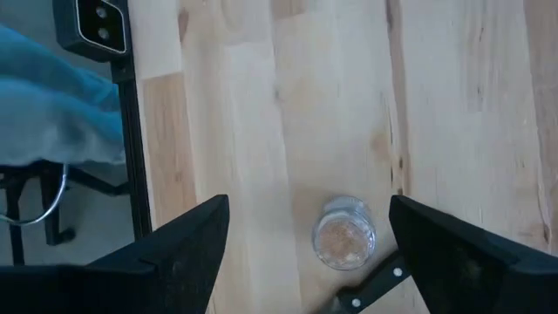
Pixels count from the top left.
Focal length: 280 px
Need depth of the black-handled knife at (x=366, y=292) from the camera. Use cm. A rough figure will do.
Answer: 21 centimeters
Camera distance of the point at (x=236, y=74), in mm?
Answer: 245 millimeters
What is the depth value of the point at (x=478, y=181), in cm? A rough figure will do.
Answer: 20 centimeters
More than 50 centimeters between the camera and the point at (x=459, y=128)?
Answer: No
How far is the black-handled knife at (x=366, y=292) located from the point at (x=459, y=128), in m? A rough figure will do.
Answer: 0.14 meters
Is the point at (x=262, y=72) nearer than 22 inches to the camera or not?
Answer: Yes
